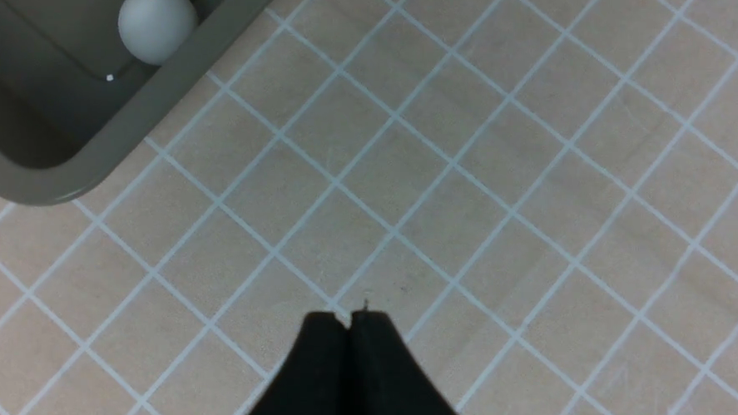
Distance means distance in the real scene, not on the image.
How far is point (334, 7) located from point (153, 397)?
8.80 inches

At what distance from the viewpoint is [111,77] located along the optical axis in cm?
39.2

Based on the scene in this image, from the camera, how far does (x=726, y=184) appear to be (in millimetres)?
396

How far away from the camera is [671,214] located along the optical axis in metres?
0.392

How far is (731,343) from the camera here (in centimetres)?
38.2

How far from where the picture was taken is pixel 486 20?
40.8 cm

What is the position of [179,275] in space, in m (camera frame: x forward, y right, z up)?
(0.377, -0.096, -0.035)

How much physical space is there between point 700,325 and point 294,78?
24.0cm

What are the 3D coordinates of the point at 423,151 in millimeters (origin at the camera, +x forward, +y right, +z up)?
(393, 29, 29)

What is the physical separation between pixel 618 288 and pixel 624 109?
0.094 meters

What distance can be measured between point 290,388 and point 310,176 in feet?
0.987

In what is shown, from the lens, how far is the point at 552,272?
15.13 inches

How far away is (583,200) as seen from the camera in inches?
15.42

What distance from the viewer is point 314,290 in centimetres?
37.8

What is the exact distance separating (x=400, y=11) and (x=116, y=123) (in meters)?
0.178

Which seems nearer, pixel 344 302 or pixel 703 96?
pixel 344 302

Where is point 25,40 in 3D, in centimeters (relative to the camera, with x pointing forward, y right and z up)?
(39.3, -18.4, 9.0)

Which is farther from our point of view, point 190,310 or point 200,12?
point 200,12

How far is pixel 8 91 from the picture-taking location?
1.262ft

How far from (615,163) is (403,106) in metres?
0.113

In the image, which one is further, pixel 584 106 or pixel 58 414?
pixel 584 106
